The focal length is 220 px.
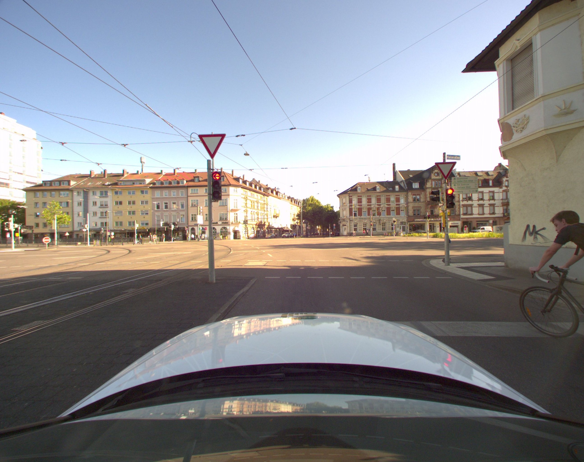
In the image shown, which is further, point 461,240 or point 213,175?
point 461,240

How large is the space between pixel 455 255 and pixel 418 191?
170 ft

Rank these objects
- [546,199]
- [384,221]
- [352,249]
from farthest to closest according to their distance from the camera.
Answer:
[384,221] > [352,249] > [546,199]

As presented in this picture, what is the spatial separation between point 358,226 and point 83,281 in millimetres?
55782

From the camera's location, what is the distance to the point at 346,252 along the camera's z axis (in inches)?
562

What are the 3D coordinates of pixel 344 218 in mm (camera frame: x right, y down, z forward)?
(12834, -3078, 58410)

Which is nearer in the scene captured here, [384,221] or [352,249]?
[352,249]

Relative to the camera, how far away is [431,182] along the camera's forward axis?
186 ft

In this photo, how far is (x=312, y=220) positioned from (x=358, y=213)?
1970 centimetres

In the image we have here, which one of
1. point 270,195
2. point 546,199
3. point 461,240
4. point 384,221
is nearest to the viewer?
point 546,199

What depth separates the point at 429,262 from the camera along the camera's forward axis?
10.1 meters

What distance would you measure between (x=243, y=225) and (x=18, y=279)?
5374 cm

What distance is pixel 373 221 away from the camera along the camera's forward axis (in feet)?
188

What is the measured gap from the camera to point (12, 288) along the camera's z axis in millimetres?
5933

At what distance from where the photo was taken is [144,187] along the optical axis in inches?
2262

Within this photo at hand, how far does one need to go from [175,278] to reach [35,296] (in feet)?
9.43

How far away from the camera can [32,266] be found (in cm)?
1080

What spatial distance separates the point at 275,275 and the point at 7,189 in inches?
4658

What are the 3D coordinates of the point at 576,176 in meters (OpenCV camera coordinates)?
(7.31, -1.37, 5.69)

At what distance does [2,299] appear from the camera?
494 cm

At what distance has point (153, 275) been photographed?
749 centimetres

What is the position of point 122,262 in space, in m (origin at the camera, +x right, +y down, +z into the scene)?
(-9.12, 1.67, 11.46)

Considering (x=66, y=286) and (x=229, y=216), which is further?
(x=229, y=216)
